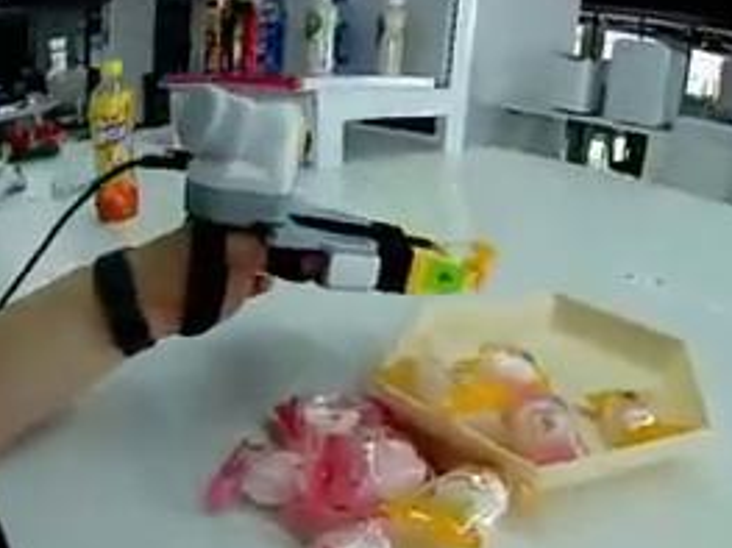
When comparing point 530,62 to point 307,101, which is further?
point 530,62

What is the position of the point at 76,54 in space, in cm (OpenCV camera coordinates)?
(-340.7, -251.5, 579.7)

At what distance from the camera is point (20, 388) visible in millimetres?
309

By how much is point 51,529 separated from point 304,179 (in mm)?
787

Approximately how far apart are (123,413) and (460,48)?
1.069 metres

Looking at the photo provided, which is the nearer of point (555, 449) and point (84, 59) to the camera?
point (555, 449)

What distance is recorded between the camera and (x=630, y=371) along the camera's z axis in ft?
1.243

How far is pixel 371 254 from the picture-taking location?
1.128ft

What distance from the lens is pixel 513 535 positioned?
0.255 metres

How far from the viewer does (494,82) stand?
9.381ft

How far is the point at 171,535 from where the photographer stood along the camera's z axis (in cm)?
26.0

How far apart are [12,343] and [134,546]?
0.478ft

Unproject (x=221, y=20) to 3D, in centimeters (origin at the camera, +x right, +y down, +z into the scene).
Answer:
(-40.6, -65.9, 141.4)

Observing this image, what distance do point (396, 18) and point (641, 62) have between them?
160.3 centimetres

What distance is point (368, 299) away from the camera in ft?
1.714

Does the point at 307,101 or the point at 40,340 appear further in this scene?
the point at 307,101

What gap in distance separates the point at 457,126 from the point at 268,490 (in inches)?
43.54

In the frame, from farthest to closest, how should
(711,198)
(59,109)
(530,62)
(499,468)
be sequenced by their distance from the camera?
(59,109) > (530,62) > (711,198) > (499,468)

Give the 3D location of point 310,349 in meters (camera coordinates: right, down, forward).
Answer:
(-0.042, 0.055, 0.435)

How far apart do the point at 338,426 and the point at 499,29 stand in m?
2.890

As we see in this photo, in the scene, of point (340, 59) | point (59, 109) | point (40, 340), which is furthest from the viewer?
point (59, 109)

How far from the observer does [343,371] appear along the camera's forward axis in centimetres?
40.5

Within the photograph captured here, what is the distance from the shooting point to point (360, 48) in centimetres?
128.4
